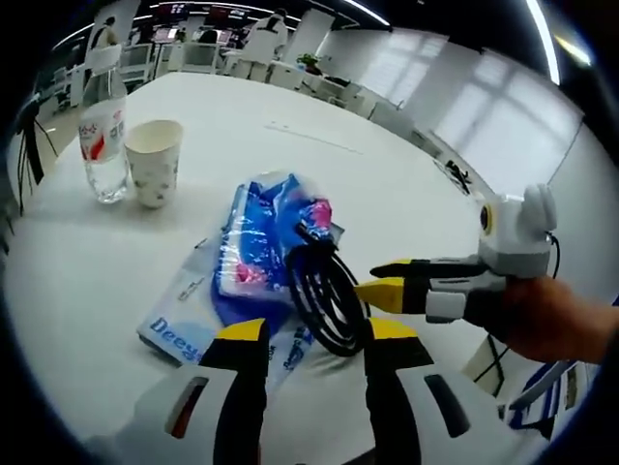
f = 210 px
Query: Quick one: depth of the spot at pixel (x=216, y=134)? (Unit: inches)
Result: 12.6 in.
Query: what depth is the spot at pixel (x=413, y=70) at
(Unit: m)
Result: 2.353 m.
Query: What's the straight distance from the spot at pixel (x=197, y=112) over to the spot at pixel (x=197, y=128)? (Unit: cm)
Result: 9.2 cm.
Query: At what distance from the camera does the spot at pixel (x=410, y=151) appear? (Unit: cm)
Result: 100.0 cm.
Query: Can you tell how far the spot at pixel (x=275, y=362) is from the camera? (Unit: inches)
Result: 5.3 in.
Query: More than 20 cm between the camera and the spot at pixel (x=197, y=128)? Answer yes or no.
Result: Yes.
